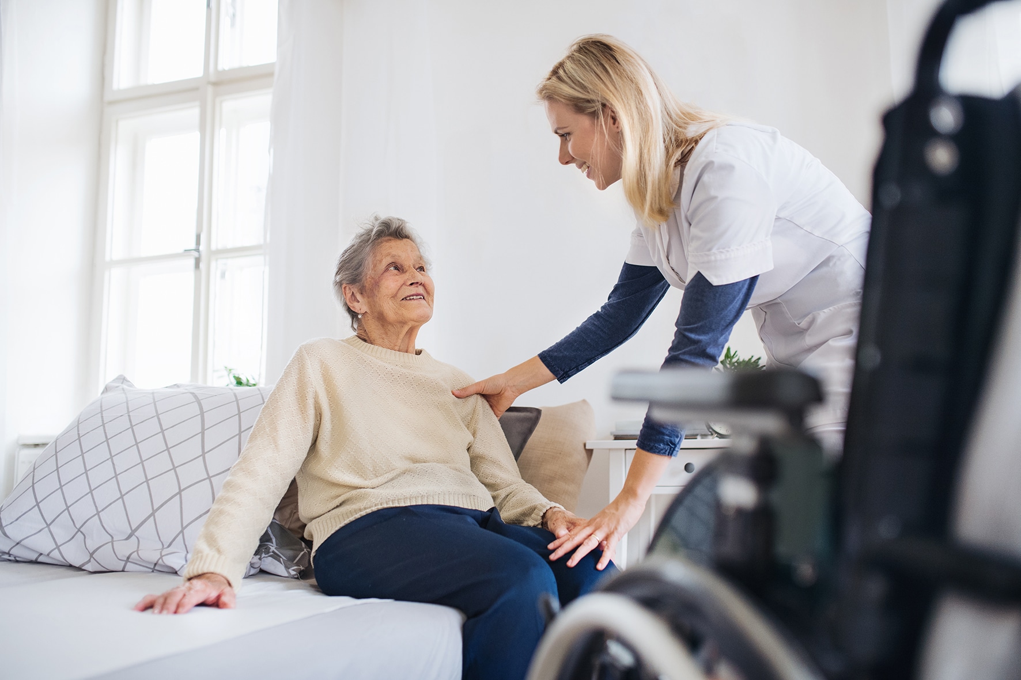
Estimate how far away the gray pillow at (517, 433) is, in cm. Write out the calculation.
Edge pixels: (541, 410), (514, 457)
Physical span ≈ 13.8 cm
Span in pixels = sqrt((541 - 514)^2 + (457 - 410)^2) = 54 px
Focal length ≈ 710 px
Distance from the camera = focal length * physical span / span in pixels = 710 * 13.8 / 54 = 181.4 cm
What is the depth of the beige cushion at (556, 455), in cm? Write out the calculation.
Edge pixels: (584, 398), (552, 501)
Physical span ≈ 27.3 cm
Span in pixels = sqrt((584 - 552)^2 + (501 - 398)^2) = 108 px
Distance from the camera = focal length * physical span / span in pixels = 710 * 27.3 / 108 = 179.5 cm
